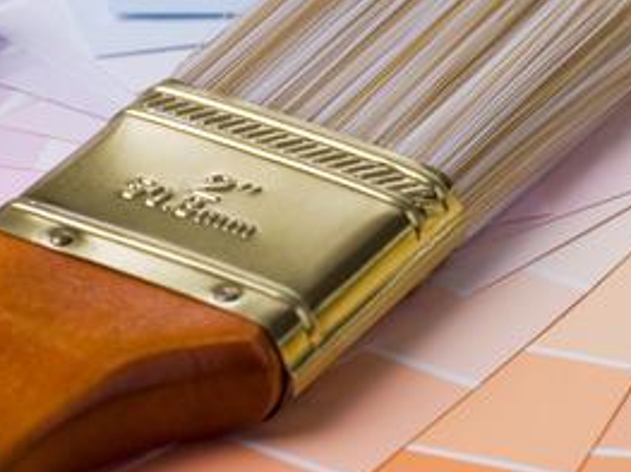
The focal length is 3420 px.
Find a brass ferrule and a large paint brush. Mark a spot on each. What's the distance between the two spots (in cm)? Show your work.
Brass ferrule: at (248, 216), depth ≈ 41.5 cm
Large paint brush: at (289, 183), depth ≈ 42.0 cm
Offset across the image ≈ 0.6 cm
Depth offset = 42.0 - 41.5 = 0.5 cm
Straight-line distance = sqrt(offset across the image^2 + depth offset^2) = sqrt(0.6^2 + 0.5^2) = 0.8 cm
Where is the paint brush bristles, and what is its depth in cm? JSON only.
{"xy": [466, 29], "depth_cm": 44.8}
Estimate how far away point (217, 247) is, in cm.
41.0
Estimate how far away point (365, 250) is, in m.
0.412
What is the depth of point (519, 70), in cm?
44.4
